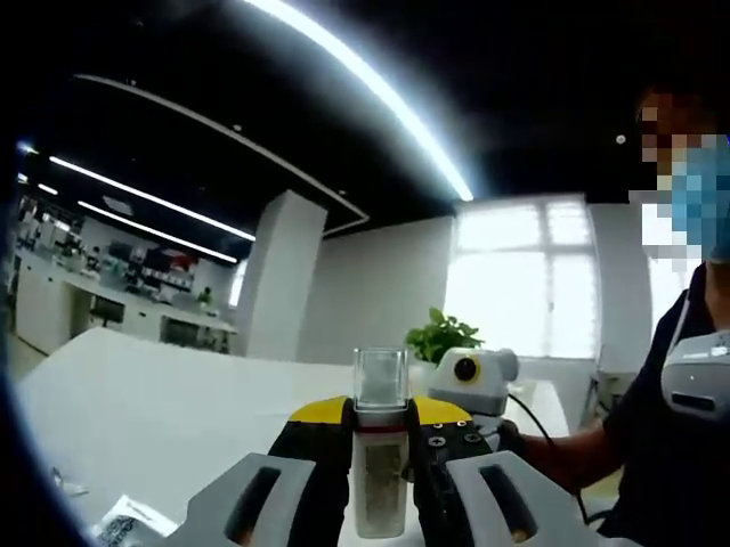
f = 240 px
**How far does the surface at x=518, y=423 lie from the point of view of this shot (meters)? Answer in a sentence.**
The range from the camera to the surface at x=518, y=423 is 0.530 m.

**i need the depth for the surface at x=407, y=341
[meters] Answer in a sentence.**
From where the picture was taken, the surface at x=407, y=341 is about 1.160 m away.

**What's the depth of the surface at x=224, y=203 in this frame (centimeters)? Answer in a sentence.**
The surface at x=224, y=203 sits 334.3 cm from the camera.

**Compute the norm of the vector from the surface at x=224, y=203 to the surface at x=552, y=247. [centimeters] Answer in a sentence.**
The segment joining the surface at x=224, y=203 and the surface at x=552, y=247 has a length of 476.2 cm.

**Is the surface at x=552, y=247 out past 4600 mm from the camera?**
no

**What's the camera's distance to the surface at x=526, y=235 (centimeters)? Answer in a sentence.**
The estimated depth of the surface at x=526, y=235 from the camera is 228.8 cm.

